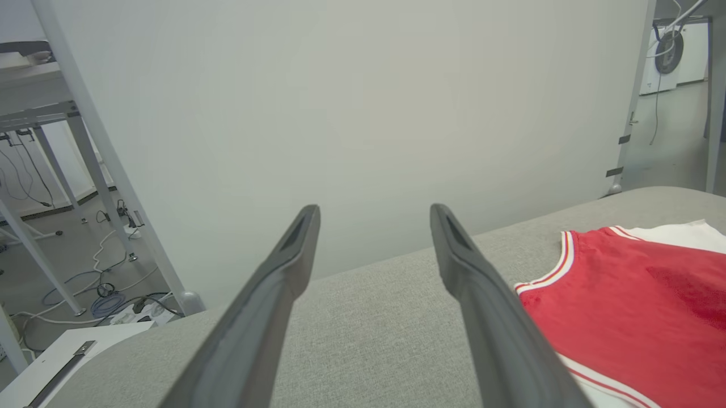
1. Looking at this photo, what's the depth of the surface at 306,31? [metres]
0.476 m, roughly.
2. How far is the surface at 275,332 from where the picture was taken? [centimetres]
Around 6.8 cm.
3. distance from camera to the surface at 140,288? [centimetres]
Somewhere near 111.5 cm.
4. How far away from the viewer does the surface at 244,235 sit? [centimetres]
59.9 cm.
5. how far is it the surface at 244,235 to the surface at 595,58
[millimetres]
That's roughly 891 mm.
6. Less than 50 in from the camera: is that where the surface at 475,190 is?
Yes.
